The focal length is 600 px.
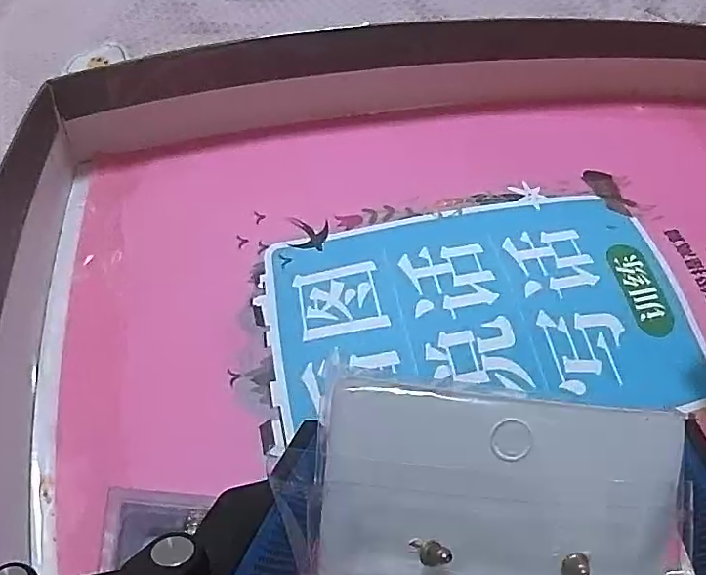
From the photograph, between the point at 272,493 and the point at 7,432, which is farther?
the point at 7,432

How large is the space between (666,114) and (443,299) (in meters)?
0.15

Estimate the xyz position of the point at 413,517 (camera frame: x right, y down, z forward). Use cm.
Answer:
(1.0, 4.1, 10.3)

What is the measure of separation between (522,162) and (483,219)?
3.6 cm

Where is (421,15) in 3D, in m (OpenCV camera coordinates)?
(0.028, -0.132, 0.271)

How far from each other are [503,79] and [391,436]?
170 millimetres

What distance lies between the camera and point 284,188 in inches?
8.06

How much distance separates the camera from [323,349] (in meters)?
0.16

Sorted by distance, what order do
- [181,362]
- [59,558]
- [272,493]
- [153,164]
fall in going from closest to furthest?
[272,493] → [59,558] → [181,362] → [153,164]

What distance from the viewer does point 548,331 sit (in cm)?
16.1

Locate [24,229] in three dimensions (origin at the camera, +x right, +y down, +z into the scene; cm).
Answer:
(-10.8, -1.8, 17.5)

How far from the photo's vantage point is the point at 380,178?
0.21m

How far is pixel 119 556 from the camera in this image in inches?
4.39

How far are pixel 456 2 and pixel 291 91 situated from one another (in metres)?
0.12

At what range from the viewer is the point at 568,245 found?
0.18 m

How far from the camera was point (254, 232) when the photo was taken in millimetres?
192

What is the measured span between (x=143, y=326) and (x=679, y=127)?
22.2cm

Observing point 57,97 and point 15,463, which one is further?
point 57,97

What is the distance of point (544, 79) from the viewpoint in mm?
226

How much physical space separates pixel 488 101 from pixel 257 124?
0.09 m

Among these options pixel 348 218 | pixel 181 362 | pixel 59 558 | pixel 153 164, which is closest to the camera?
pixel 59 558

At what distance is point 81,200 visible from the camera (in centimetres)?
20.7

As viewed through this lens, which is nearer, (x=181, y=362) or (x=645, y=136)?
(x=181, y=362)
